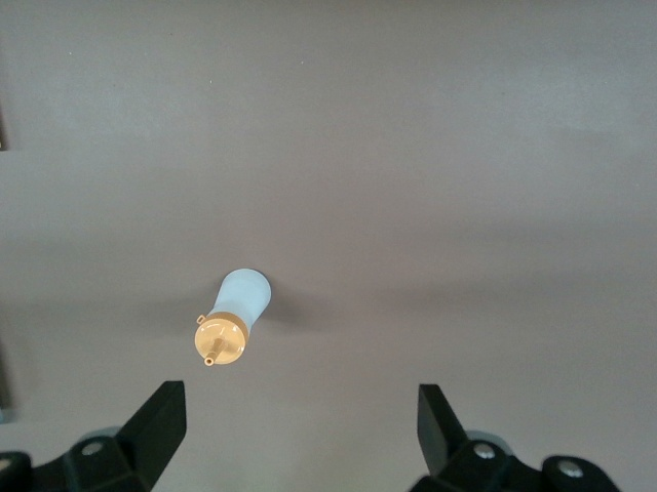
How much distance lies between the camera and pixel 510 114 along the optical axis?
0.519 m

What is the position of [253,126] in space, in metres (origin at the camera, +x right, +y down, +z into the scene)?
(-0.102, -0.158, 0.517)

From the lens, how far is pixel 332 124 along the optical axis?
51.8 centimetres

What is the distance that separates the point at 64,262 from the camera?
0.555 m

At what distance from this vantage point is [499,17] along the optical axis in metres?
0.492

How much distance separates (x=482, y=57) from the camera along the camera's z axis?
1.648 ft

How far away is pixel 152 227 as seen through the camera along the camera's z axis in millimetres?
545

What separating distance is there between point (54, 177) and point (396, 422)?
60.9 cm

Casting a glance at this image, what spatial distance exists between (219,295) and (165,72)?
292 mm

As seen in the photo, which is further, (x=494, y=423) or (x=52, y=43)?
(x=494, y=423)

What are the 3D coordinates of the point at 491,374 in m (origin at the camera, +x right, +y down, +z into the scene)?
(0.246, 0.195, 0.606)

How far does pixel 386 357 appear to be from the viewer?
0.596 meters

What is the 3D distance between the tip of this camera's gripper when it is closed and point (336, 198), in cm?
39.7

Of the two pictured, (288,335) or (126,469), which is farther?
(288,335)

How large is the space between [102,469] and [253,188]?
461 mm

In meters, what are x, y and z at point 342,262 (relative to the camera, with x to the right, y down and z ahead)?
(0.016, 0.021, 0.561)

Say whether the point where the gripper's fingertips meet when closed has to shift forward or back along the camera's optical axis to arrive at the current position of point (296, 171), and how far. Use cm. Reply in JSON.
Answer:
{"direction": "forward", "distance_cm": 36.7}

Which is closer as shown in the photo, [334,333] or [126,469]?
[126,469]

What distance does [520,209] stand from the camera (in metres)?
0.548

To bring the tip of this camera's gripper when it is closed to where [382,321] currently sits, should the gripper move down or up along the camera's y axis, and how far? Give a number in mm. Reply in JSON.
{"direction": "down", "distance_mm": 48}

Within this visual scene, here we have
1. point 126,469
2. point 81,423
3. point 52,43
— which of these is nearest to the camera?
point 126,469

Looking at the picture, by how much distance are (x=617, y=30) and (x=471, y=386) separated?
0.523 metres

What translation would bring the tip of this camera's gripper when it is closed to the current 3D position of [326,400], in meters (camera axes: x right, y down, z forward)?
(0.005, 0.176, 0.448)

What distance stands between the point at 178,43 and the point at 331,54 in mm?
192

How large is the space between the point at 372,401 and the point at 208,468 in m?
0.289

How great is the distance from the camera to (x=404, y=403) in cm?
61.5

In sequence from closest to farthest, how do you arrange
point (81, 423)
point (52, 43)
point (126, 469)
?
1. point (126, 469)
2. point (52, 43)
3. point (81, 423)
